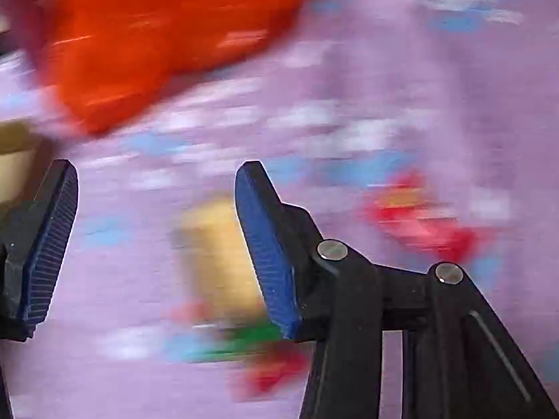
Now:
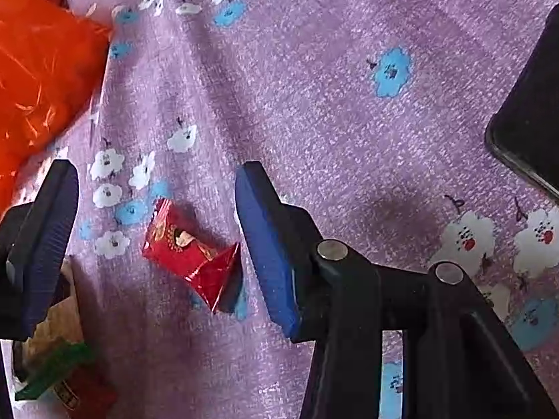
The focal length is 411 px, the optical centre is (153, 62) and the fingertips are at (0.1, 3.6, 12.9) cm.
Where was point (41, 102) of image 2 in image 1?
[223, 24]
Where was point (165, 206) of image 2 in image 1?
[412, 175]
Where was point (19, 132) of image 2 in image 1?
[183, 44]
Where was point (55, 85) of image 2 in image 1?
[247, 13]
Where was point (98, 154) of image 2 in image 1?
[305, 101]
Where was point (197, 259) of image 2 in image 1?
[452, 231]
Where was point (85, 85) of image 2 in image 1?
[270, 26]
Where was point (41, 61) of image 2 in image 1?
out of view
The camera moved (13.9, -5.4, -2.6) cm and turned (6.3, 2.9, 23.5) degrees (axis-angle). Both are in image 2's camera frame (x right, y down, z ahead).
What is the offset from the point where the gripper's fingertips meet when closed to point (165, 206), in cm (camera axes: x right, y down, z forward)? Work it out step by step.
Same point in image 1: (412, 175)
Lens distortion: too large to triangulate
Depth ≈ 21.0 cm
Right of the camera ≈ 0.6 cm
Down from the camera ≈ 7.7 cm
Offset = (right, down, depth) - fingertips = (0.6, 7.7, 21.0) - (0.1, 3.6, 12.9) = (0.5, 4.1, 8.1) cm
Between the fingers? no
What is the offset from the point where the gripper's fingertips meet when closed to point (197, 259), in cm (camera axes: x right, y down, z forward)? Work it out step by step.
Same point in image 1: (452, 231)
Lens distortion: too large to triangulate
Depth ≈ 17.1 cm
Right of the camera ≈ 2.0 cm
Down from the camera ≈ 9.0 cm
Offset = (right, down, depth) - fingertips = (2.0, 9.0, 17.1) - (0.1, 3.6, 12.9) = (1.9, 5.4, 4.2) cm
Between the fingers? no
